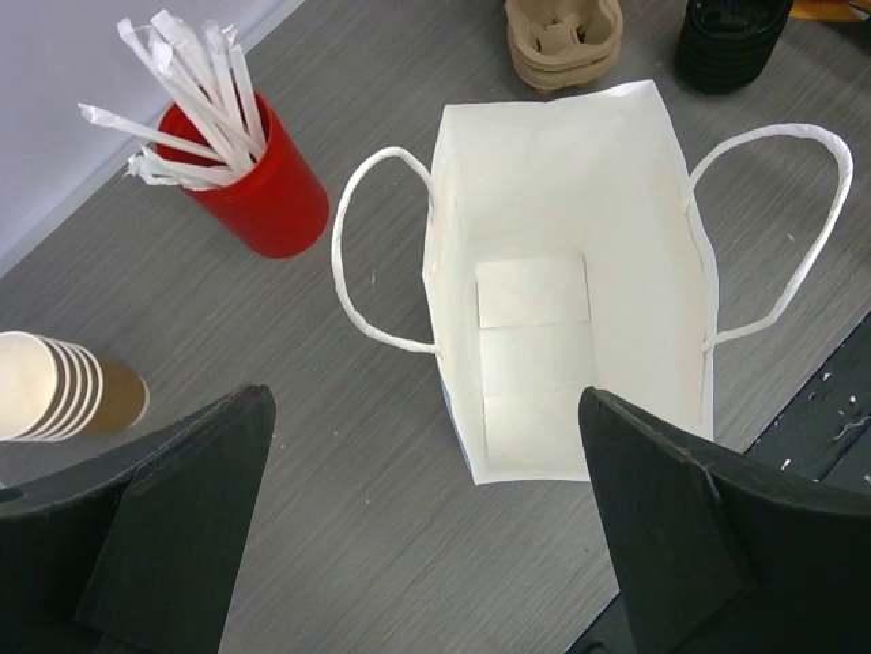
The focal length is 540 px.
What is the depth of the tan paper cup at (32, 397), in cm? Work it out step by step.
True size ≈ 7.7 cm
Edge pixels: (32, 335), (32, 431)
Size in pixels = 431 - 335 = 96 px
Depth = focal length · true size / size in pixels = 540 · 7.7 / 96 = 43.3 cm
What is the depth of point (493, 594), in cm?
48.1
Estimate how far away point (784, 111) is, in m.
0.554
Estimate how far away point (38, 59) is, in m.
0.526
